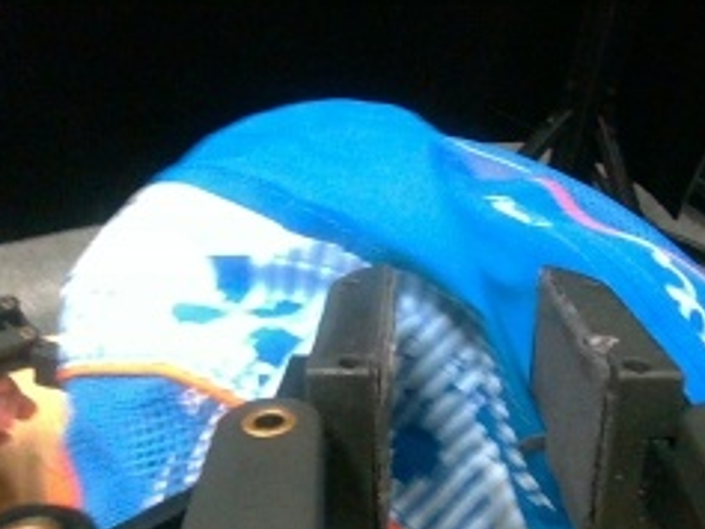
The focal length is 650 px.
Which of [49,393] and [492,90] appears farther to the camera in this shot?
[492,90]

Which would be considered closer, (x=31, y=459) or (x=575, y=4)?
(x=31, y=459)

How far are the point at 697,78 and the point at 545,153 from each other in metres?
0.379

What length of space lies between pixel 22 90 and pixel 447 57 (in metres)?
0.803

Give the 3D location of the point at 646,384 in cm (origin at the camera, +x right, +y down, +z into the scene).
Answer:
(3.3, 1.3, 6.9)

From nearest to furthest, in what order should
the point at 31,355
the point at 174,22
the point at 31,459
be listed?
the point at 31,355 → the point at 31,459 → the point at 174,22

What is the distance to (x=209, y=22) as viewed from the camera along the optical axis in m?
1.156

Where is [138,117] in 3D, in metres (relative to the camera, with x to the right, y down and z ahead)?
(-0.385, -0.266, 1.214)

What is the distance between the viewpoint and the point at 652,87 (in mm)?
1356

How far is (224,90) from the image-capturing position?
1.247 metres

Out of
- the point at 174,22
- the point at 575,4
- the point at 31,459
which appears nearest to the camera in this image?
the point at 31,459

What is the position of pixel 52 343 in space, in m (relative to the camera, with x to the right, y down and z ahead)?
(-0.143, 0.038, 0.317)

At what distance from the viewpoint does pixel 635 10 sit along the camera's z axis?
1337 mm

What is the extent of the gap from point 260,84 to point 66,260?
497mm

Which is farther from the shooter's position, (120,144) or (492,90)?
(492,90)

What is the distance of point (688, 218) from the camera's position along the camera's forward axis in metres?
1.611

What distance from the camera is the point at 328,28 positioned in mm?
1243

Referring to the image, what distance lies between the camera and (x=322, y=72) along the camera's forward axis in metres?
1.296

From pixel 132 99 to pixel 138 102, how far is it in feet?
0.038

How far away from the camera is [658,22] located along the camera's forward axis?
51.38 inches

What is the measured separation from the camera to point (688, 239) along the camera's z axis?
5.144 ft

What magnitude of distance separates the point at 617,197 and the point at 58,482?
4.562 feet

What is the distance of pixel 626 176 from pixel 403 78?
57.1 centimetres
